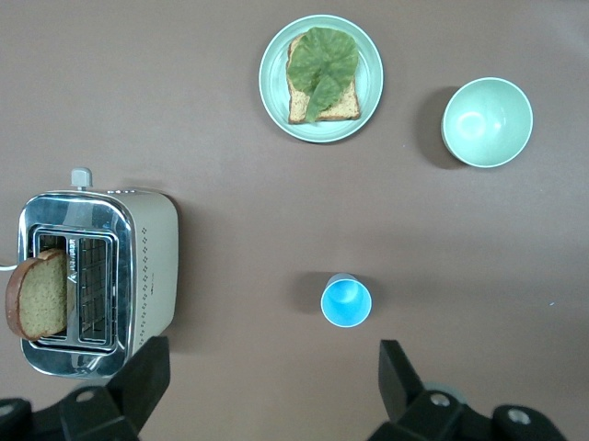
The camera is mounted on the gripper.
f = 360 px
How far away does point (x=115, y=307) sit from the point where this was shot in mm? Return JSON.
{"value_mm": 465}
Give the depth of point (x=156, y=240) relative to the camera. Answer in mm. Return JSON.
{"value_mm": 523}
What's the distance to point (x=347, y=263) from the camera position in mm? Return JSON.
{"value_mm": 626}
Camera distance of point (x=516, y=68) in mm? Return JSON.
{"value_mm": 582}
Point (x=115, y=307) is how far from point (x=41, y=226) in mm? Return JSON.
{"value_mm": 140}
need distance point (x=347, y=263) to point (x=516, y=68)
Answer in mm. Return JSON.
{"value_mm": 428}
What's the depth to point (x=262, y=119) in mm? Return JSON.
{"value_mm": 604}
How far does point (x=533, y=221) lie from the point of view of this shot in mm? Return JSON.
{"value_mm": 608}
